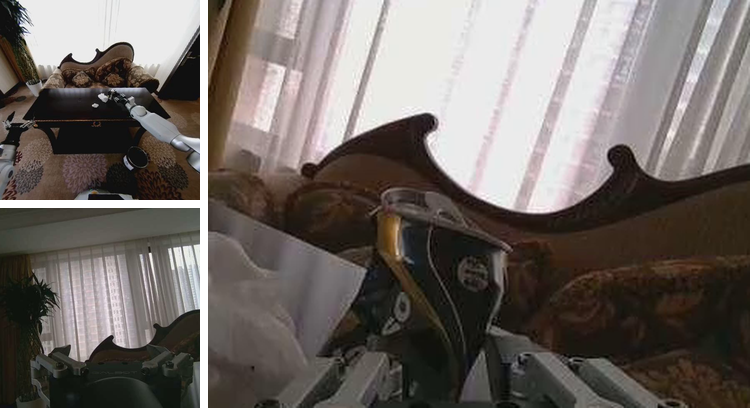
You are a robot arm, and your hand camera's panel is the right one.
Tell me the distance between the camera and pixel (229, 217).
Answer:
~47 centimeters
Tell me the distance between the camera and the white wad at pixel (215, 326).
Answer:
~24 centimeters
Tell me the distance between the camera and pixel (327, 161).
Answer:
~181 centimeters
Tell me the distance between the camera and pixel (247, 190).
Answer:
~147 centimeters
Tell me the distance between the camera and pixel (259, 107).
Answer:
~260 centimeters
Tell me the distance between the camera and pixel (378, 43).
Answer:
~240 centimeters
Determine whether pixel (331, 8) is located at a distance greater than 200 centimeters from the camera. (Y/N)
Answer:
Y
